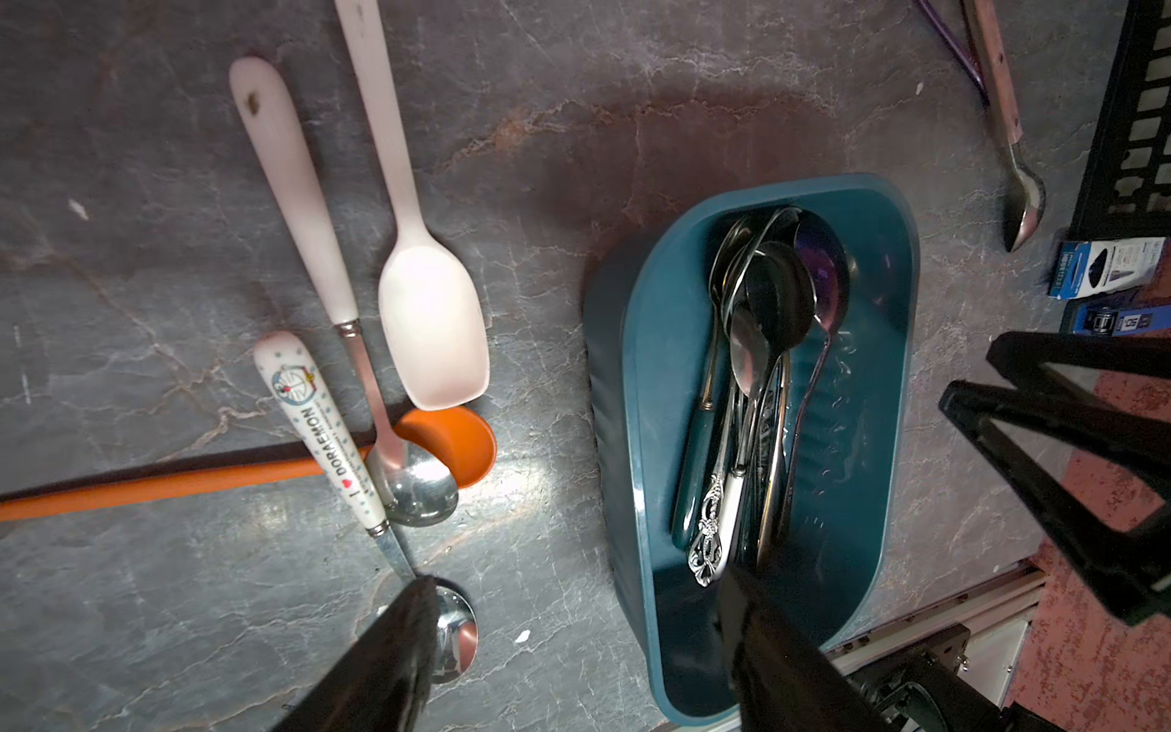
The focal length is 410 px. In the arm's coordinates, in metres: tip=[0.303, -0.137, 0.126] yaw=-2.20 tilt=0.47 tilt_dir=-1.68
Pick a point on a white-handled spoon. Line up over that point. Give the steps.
White-handled spoon: pixel (429, 303)
Going straight down, the gripper lands at: (492, 436)
Error right in the image: about -0.021 m
Error up in the image: about 0.055 m
Image right, in the arm's axes = (cos(yaw), sin(yaw)) = (cos(-2.20), sin(-2.20)) = (-0.589, -0.808)
Image up, in the arm's axes = (-sin(yaw), cos(yaw)) = (0.808, -0.589)
Move = error right * image right + error up * image up = -0.021 * (-0.589, -0.808) + 0.055 * (0.808, -0.589) = (0.057, -0.015) m
Target = tip + move = (0.303, -0.137) + (0.057, -0.015) = (0.360, -0.152) m
Length of the move = sqrt(0.057^2 + (-0.015)^2) = 0.059 m
Lined up to begin with (within 0.02 m)? 0.059 >= 0.02, so no
